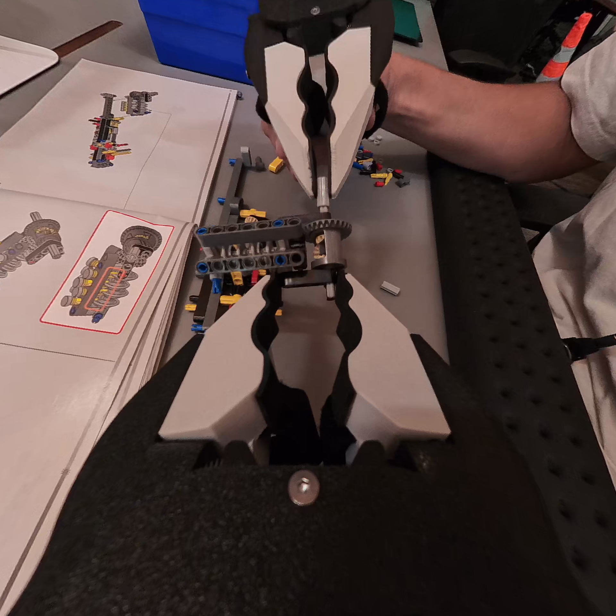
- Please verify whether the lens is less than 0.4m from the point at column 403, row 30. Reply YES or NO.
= NO
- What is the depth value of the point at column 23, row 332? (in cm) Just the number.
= 16.2
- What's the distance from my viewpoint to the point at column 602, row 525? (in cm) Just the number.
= 15.2
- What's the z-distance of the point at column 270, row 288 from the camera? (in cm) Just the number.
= 12.3
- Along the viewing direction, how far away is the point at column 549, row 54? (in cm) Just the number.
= 304.1
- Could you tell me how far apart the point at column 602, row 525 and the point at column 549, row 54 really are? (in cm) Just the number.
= 502.0
